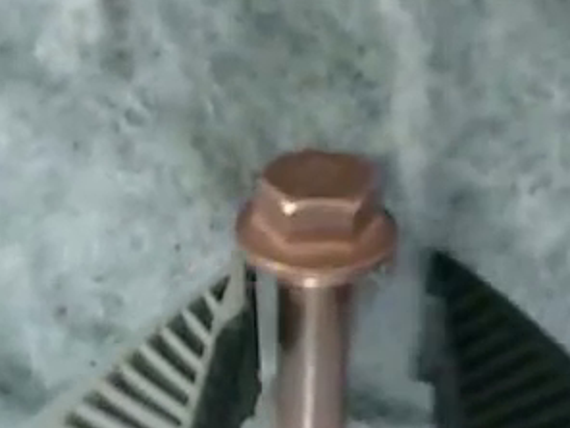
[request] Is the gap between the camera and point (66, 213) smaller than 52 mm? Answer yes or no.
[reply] no
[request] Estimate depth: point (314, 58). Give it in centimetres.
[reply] Roughly 11.6 cm from the viewpoint.
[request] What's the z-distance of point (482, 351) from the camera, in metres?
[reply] Approximately 0.106 m.
